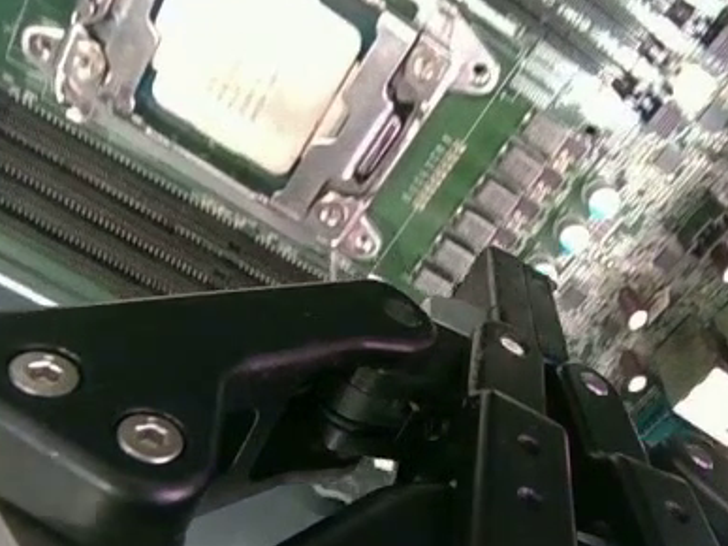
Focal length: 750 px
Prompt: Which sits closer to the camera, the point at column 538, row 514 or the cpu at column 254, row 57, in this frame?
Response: point at column 538, row 514

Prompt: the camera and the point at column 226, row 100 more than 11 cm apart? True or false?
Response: True

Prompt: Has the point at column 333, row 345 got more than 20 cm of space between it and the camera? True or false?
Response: False

